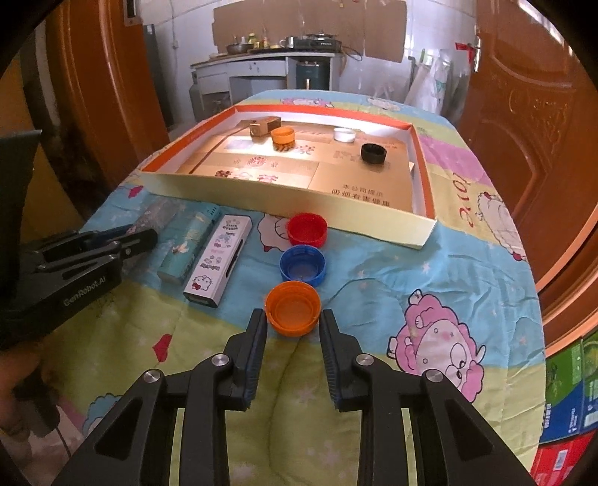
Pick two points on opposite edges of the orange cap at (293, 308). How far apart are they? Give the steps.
Actual span ≈ 3.0 cm
Edge pixels: (293, 280), (293, 336)
Span in pixels = 336 - 280 = 56 px
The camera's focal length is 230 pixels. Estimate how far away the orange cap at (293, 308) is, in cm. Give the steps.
Distance from the camera = focal length · actual span / span in pixels = 230 · 3.0 / 56 = 12.3 cm
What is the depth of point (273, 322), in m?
0.116
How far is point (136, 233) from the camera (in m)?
0.156
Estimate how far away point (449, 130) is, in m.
0.385
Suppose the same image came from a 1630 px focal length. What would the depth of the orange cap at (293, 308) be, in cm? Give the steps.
Distance from the camera = focal length · actual span / span in pixels = 1630 · 3.0 / 56 = 87.3 cm
